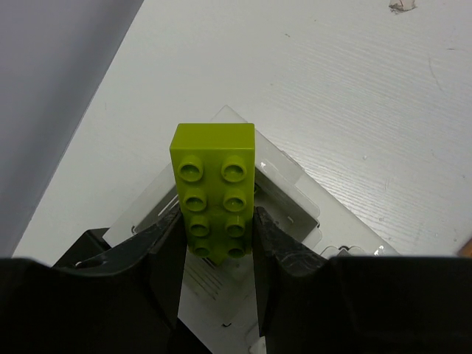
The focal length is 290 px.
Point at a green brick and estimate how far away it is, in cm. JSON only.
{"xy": [212, 155], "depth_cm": 10.9}
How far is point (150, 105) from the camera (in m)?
0.316
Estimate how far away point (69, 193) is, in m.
0.312
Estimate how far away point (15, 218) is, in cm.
32.1
